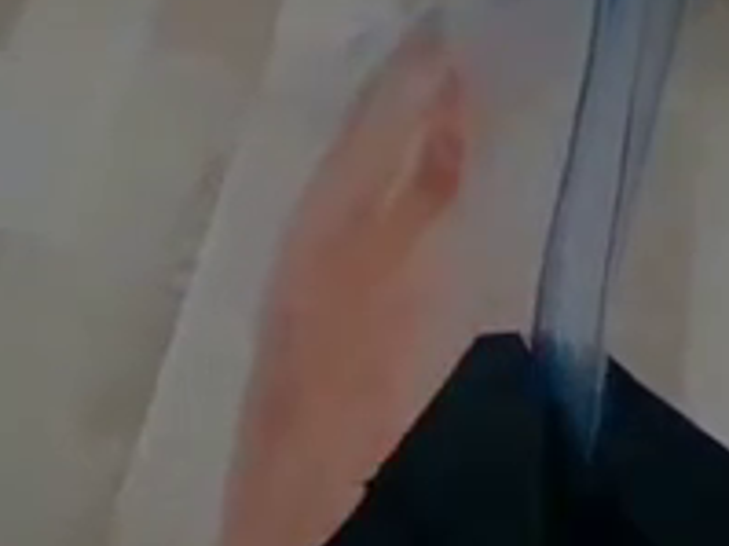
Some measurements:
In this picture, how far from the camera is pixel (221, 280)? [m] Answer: 0.389 m
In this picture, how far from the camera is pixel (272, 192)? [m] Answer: 0.407 m
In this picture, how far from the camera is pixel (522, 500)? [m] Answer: 0.074 m
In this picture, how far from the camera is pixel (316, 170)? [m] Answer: 0.414 m
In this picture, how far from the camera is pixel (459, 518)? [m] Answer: 0.071 m
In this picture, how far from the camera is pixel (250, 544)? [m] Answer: 0.354 m
